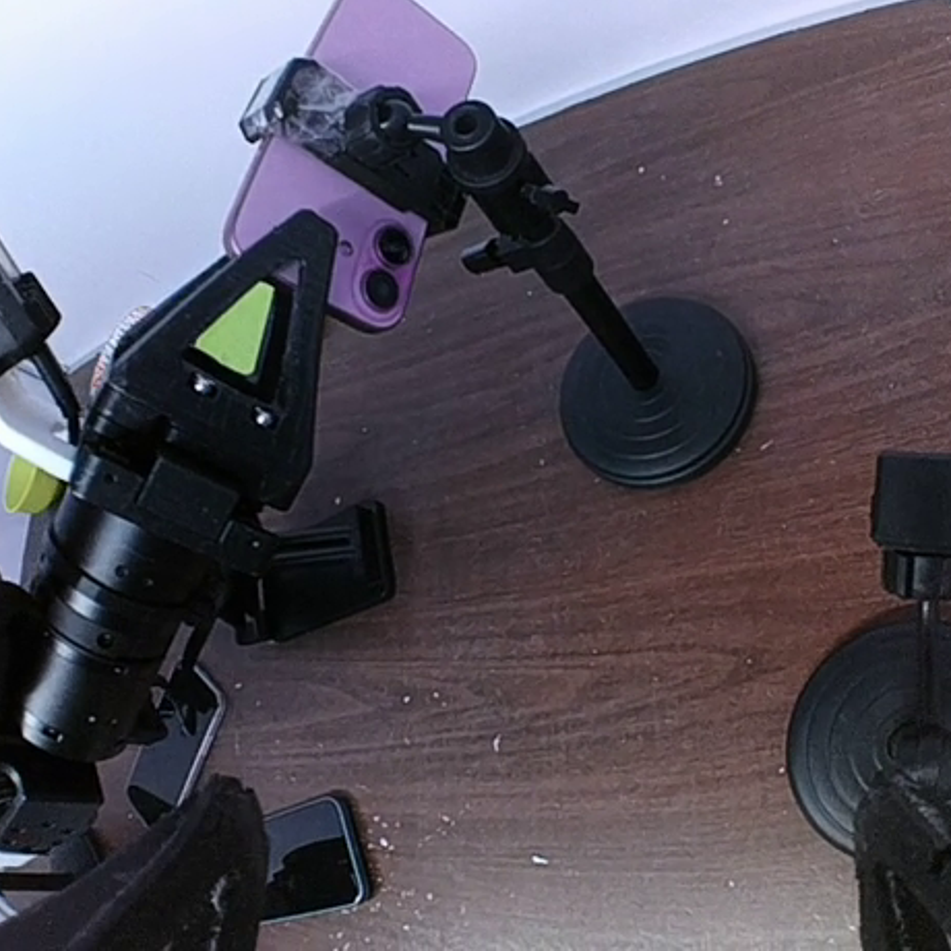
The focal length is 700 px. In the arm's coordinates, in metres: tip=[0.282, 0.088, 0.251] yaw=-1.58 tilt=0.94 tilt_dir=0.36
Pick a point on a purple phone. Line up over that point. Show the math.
Purple phone: at (377, 40)
Spot straight below the gripper: (789, 766)
Gap right in the image ≈ -0.064 m
Gap up in the image ≈ 0.237 m
Image right, in the arm's axes = (cos(yaw), sin(yaw)) = (cos(-1.58), sin(-1.58)) = (-0.009, -1.000)
Image up, in the arm's axes = (-sin(yaw), cos(yaw)) = (1.000, -0.009)
Move = gap right × image right + gap up × image up = -0.064 × (-0.009, -1.000) + 0.237 × (1.000, -0.009) = (0.238, 0.062) m
New position = tip + move = (0.282, 0.088) + (0.238, 0.062) = (0.520, 0.150) m
Length of the move = √(0.238² + 0.062²) = 0.246 m
Lined up to begin with (within 0.02 m)? 0.246 ≥ 0.02, so no
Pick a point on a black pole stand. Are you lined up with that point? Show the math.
Black pole stand: at (656, 402)
Spot straight below the gripper: (789, 766)
Gap right in the image ≈ -0.046 m
Gap up in the image ≈ 0.189 m
Image right, in the arm's axes = (cos(yaw), sin(yaw)) = (cos(-1.58), sin(-1.58)) = (-0.009, -1.000)
Image up, in the arm's axes = (-sin(yaw), cos(yaw)) = (1.000, -0.009)
Move = gap right × image right + gap up × image up = -0.046 × (-0.009, -1.000) + 0.189 × (1.000, -0.009) = (0.189, 0.044) m
New position = tip + move = (0.282, 0.088) + (0.189, 0.044) = (0.471, 0.132) m
Length of the move = √(0.189² + 0.044²) = 0.194 m
Lined up (within 0.02 m)? 0.194 ≥ 0.02, so no
